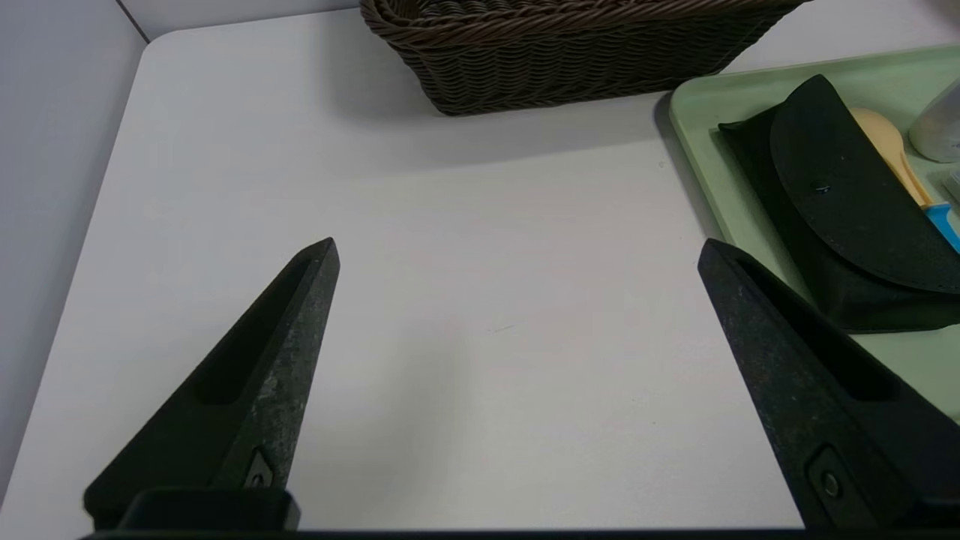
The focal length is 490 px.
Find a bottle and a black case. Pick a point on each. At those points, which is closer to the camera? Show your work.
Bottle: at (934, 130), depth: about 31.0 cm
Black case: at (874, 257), depth: about 26.1 cm
Comparison: 26.1 < 31.0
Closer to the camera: black case
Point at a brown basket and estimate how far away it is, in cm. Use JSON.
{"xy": [501, 55], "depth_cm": 30.2}
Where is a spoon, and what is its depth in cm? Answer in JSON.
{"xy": [881, 132], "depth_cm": 31.9}
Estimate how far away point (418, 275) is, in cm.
31.0
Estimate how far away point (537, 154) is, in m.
0.35
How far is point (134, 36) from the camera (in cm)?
43.4
